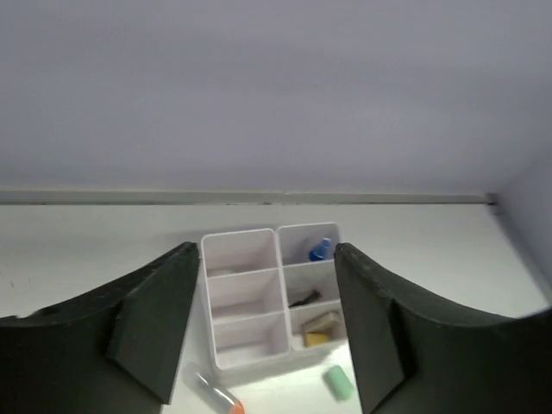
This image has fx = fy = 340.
which farther the point at (494, 194) or the point at (208, 14): the point at (494, 194)
sensor-to-point at (268, 31) distance: 41.2 cm
est. distance the point at (481, 174) to the point at (494, 194): 12.4 cm
estimated 3D distance, the point at (157, 47) to the point at (262, 102): 15.8 cm
relative depth the point at (481, 174) wrt the point at (157, 47): 34.6 cm
